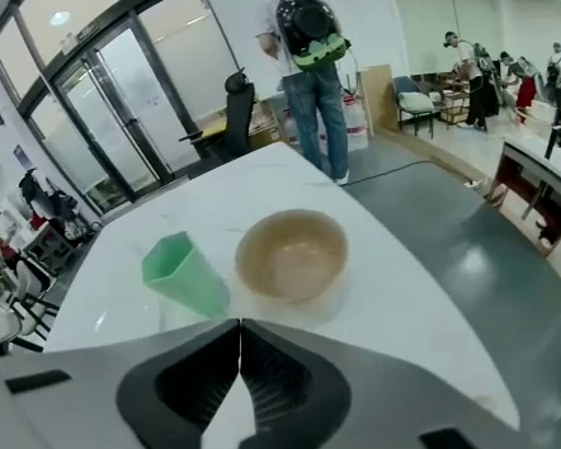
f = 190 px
Which is closest to the camera between the cup at (182,275) and the bowl at (293,256)?
=> cup
Is the spot at (171,131) or is the spot at (367,194) the farther one from the camera?
=> spot at (171,131)
quick q: the spot at (222,83) under 530 centimetres from the cam? (Y/N)
=> Y
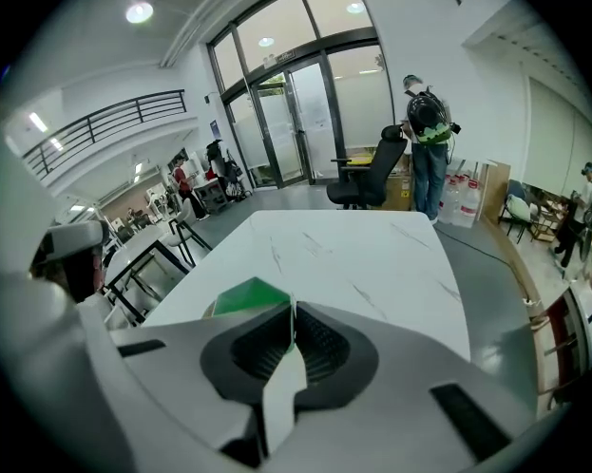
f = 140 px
Which is closest to the camera between the spot at (397,149) and the spot at (218,246)?
=> spot at (218,246)
Is the spot at (426,197) or is the spot at (191,134) the farther one from the camera?
=> spot at (191,134)
quick q: the spot at (283,124) under 200 centimetres from the cam? (Y/N)
=> N
